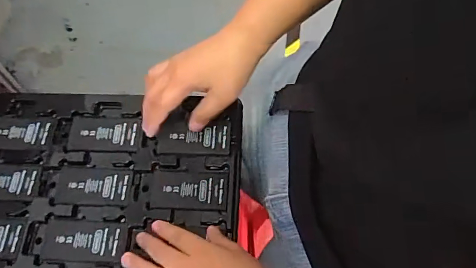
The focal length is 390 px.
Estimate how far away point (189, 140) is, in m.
0.45
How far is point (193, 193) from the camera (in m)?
0.43
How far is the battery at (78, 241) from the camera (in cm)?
41.5
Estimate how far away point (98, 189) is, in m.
0.44
